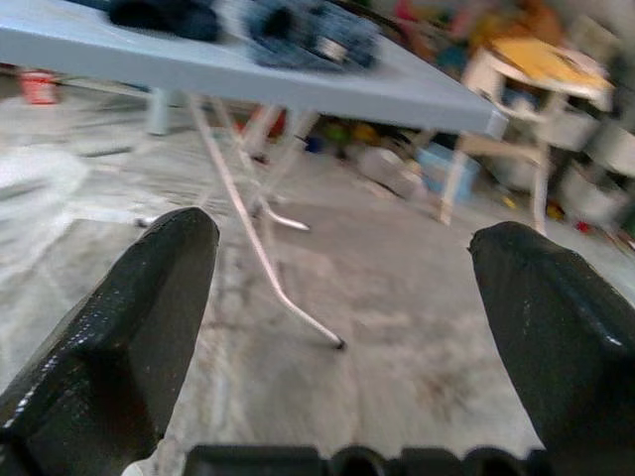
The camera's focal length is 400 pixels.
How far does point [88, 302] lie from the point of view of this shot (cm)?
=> 6.5
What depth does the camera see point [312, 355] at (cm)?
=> 108.7
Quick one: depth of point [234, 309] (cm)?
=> 117.0
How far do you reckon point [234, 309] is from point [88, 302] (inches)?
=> 44.9
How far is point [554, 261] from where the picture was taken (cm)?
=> 7.3
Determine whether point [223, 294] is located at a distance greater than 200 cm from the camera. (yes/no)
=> No.
